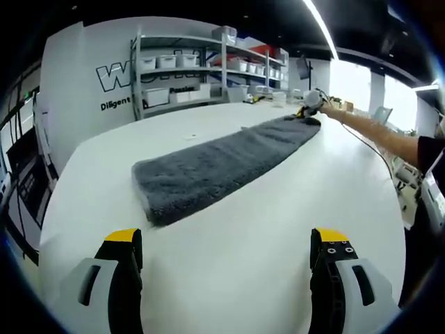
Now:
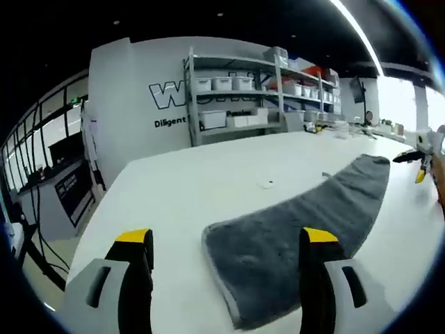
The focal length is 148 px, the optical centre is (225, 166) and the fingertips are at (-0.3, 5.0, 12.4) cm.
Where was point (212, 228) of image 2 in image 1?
[139, 163]
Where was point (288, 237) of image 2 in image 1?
[195, 164]
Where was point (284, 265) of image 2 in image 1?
[189, 179]
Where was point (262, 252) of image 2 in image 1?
[173, 173]
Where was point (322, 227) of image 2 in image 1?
[227, 158]
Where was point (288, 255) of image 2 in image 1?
[193, 173]
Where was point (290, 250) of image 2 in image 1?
[195, 171]
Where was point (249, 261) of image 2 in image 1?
[163, 178]
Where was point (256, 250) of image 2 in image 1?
[169, 172]
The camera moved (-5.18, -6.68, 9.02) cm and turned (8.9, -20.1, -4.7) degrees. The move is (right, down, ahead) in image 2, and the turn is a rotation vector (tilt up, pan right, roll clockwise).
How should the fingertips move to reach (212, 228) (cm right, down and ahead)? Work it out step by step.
Same point in image 1: (139, 163)
Lens distortion: too large to triangulate
Depth ≈ 22.2 cm
Right of the camera ≈ -2.0 cm
Down from the camera ≈ 9.8 cm
Offset = (right, down, depth) − fingertips = (-2.0, 9.8, 22.2) − (-0.3, 5.0, 12.4) = (-1.7, 4.8, 9.8) cm
Would the fingertips close on that exact spot? no
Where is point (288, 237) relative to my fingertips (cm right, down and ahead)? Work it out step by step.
Same point in image 1: (195, 164)
Lens distortion: too large to triangulate
Depth ≈ 18.3 cm
Right of the camera ≈ 9.3 cm
Down from the camera ≈ 10.3 cm
Offset = (right, down, depth) − fingertips = (9.3, 10.3, 18.3) − (-0.3, 5.0, 12.4) = (9.6, 5.3, 5.9) cm
Would the fingertips close on that exact spot? no
